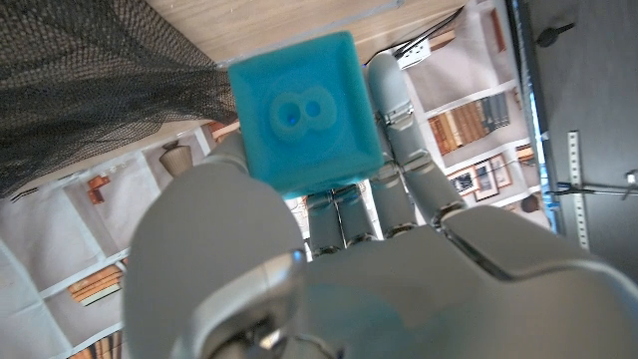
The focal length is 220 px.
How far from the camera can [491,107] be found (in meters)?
0.623

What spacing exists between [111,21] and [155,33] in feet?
0.112

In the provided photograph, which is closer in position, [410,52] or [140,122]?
[140,122]

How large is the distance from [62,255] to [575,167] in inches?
94.45

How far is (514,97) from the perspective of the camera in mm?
621

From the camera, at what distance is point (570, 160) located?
1.383m

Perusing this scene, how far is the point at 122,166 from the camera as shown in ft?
1.763

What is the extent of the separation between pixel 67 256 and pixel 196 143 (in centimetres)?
41.4

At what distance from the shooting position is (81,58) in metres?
0.192

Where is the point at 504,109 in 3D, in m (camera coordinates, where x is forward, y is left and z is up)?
(0.624, -0.536, 0.196)

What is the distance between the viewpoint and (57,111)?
0.788 feet

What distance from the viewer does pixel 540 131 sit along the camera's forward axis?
4.750ft

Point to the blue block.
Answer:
[304, 111]

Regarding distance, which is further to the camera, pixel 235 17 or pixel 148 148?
pixel 148 148

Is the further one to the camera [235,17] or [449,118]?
[449,118]

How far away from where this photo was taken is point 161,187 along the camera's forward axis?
1.817 feet

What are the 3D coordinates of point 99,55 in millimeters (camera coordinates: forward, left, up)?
(196, 190, 105)

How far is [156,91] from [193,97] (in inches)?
2.06
